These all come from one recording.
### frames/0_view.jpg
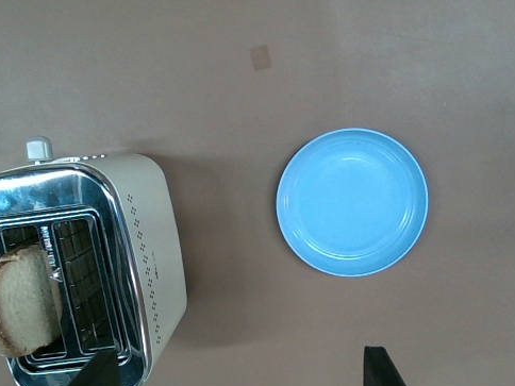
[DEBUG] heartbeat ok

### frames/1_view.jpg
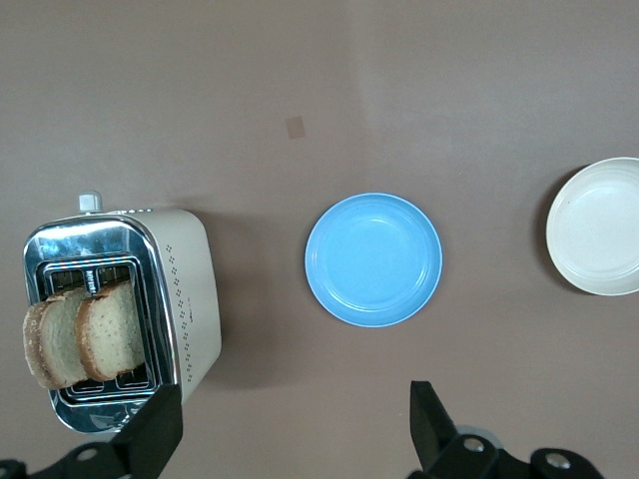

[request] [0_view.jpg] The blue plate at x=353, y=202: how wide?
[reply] Looks like 20.2 cm.
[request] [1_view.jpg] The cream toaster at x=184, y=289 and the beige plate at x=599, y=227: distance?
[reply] Best guess: 58.3 cm.
